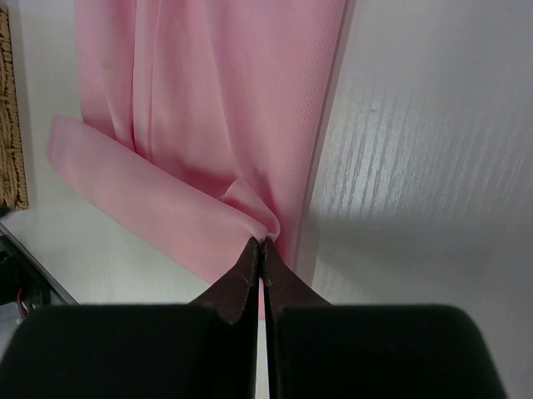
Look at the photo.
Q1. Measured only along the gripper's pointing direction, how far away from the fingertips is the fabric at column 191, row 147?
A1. about 7.4 cm

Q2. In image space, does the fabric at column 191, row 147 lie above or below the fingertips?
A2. above

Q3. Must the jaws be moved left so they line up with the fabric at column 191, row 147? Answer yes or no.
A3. yes

